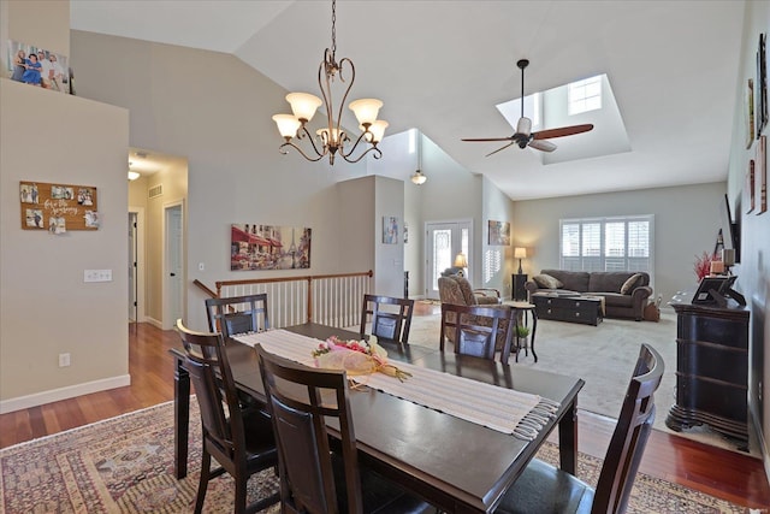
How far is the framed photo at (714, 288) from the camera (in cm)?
274.8
